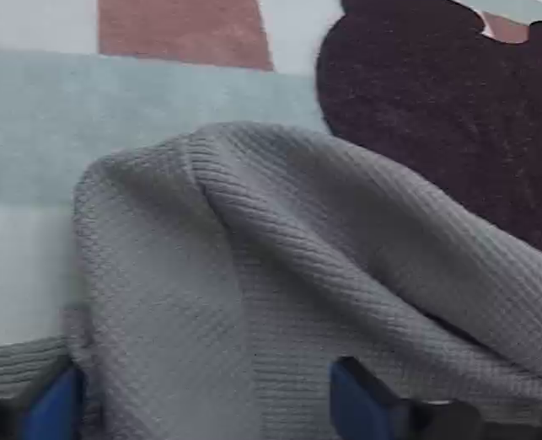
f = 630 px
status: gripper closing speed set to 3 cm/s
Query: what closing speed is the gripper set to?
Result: the gripper closing speed is set to 3 cm/s.
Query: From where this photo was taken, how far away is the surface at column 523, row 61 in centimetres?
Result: The camera is 30.0 cm from the surface at column 523, row 61.
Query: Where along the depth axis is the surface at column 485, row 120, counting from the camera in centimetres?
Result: Roughly 26.2 cm from the viewpoint.
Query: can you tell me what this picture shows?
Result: a crumpled grey waffle-textured cloth lies on a surface patterned in pale blue, white, dusty pink and dark purple, with blue and black gripper tips at the bottom edge.
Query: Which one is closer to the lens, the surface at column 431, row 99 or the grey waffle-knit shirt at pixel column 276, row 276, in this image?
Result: The grey waffle-knit shirt at pixel column 276, row 276, it seems.
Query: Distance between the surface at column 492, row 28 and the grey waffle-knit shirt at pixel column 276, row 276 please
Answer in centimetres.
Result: Best guess: 21.7 cm.
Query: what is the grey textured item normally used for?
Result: probably wearing as clothing
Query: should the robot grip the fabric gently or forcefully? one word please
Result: gently
